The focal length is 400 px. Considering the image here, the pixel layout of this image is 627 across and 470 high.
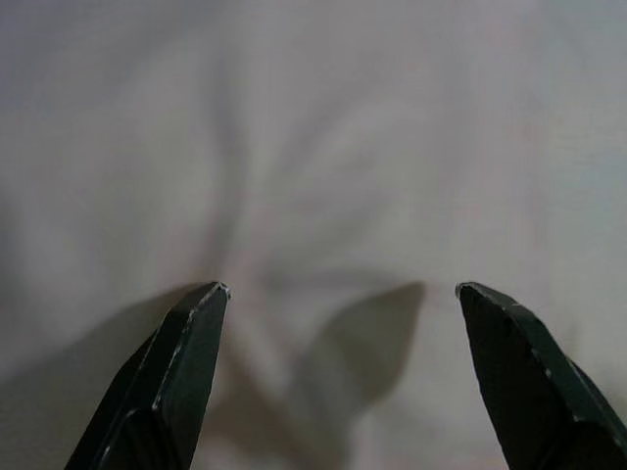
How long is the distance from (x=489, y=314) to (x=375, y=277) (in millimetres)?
36

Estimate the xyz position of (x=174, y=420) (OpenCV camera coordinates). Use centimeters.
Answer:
(-2.5, 3.4, 7.1)

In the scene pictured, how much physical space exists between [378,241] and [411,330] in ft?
0.094

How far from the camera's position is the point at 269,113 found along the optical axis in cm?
11.7

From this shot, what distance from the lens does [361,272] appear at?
0.120 metres

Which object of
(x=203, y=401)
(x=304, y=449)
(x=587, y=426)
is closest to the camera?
(x=587, y=426)

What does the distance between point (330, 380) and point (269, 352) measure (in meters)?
0.020

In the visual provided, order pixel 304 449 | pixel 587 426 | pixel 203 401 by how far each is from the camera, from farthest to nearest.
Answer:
pixel 304 449 → pixel 203 401 → pixel 587 426

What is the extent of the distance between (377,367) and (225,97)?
3.55 inches

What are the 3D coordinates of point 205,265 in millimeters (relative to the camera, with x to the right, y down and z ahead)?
(-31, 9, 111)

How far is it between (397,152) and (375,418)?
8.2cm

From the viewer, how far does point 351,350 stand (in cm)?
11.7

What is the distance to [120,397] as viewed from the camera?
0.067 metres

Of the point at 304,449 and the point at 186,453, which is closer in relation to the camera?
the point at 186,453

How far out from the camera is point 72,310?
0.099 metres

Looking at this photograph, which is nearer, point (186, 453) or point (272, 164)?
point (186, 453)

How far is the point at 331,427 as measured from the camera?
0.114 metres

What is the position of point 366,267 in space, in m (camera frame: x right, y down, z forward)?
(0.015, 0.011, 0.120)

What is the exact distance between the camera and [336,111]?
0.124 meters

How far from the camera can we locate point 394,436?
0.115m

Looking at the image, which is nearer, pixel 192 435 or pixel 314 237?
pixel 192 435

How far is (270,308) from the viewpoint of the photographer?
4.46 inches

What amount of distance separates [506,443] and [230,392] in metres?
0.069
